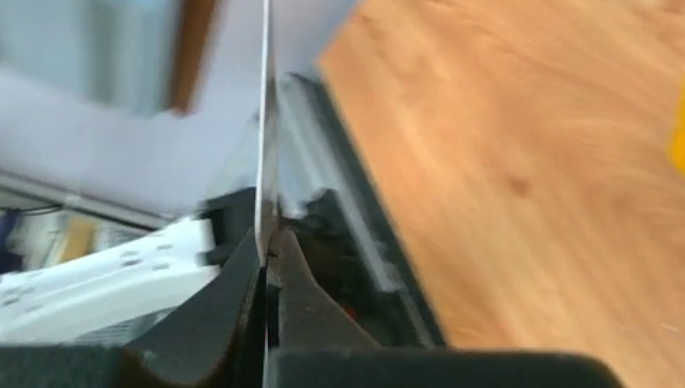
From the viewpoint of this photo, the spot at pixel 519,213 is 462 millimetres away.
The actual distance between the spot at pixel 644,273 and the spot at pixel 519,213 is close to 100 millimetres.
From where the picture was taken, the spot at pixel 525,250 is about 450 millimetres away.
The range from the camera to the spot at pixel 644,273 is 383 millimetres.
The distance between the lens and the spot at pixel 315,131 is 703 millimetres.
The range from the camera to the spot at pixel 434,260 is 511 millimetres.
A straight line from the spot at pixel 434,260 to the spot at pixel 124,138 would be 463 millimetres long.
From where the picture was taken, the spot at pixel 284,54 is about 759 millimetres away.
